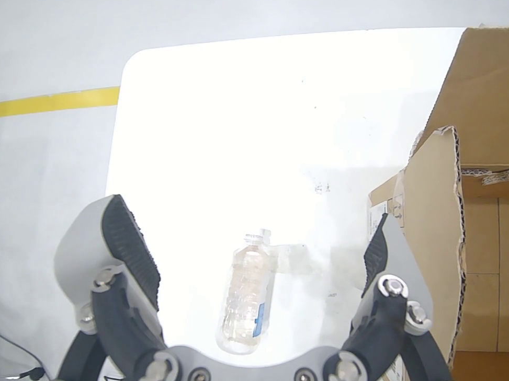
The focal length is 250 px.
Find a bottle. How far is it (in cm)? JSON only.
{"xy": [244, 308], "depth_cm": 40.8}
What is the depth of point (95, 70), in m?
1.275
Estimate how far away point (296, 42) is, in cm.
43.9
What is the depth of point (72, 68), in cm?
130.7
